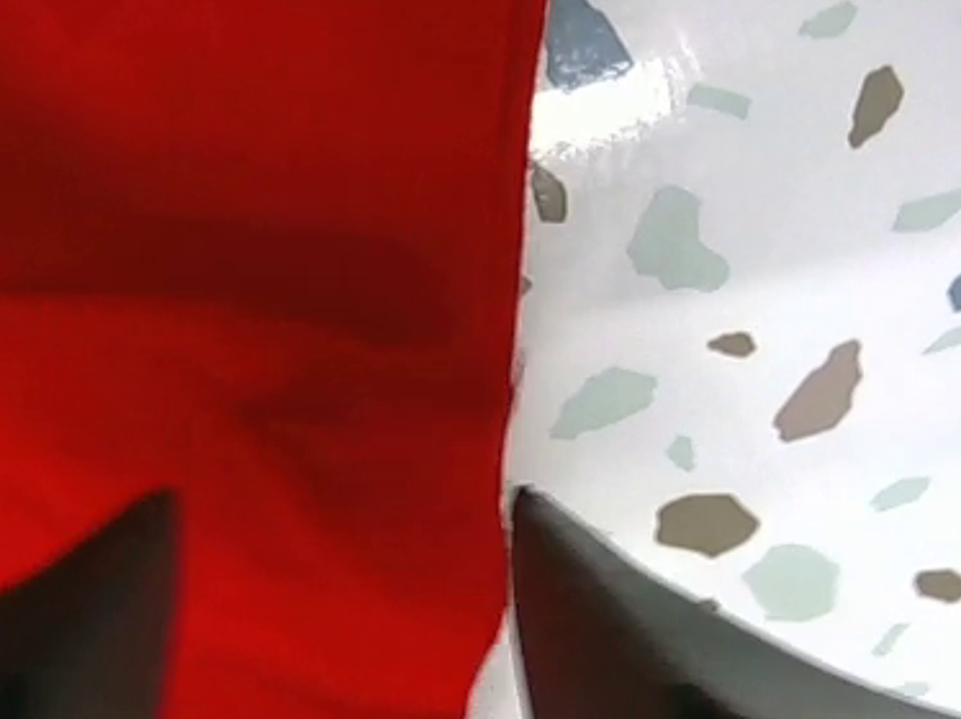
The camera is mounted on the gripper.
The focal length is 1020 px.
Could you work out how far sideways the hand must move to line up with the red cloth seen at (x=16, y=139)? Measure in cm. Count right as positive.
-5.1

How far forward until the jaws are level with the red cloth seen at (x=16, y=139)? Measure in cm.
4.9

